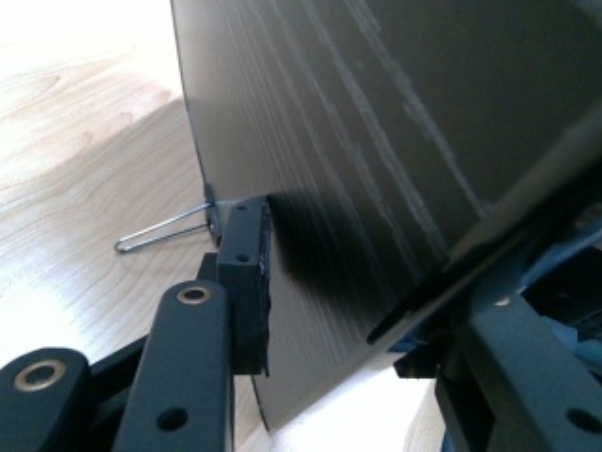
(1) Give me the depth of pixel <555, 313>. [centimetres]
Solution: 49.2 centimeters
(2) Pixel <21, 390> — depth in centimetres?
Solution: 5.3 centimeters
(3) Give me the range from the camera to pixel <264, 170>. [centimetres]
Solution: 13.6 centimeters
(4) Which object lies further away from the lens, pixel <332, 268> or pixel <221, 106>?
Solution: pixel <221, 106>
(5) What is the distance between the camera and pixel <251, 80> in centimetres?
Solution: 13.2 centimeters
(6) Check: pixel <179, 242> nearer than 67 centimeters to camera? Return a boolean.
Solution: true
(7) What's the distance between pixel <251, 80> and pixel <555, 313> in centimetres?
Solution: 49.8 centimeters
